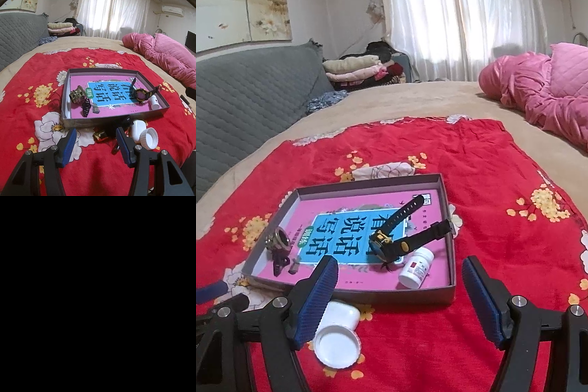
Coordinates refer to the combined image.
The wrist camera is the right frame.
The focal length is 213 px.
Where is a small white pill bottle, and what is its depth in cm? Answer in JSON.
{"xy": [417, 268], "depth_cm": 22.8}
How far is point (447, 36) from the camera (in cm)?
199.3
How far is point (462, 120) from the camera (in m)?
0.606
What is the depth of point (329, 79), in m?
1.647
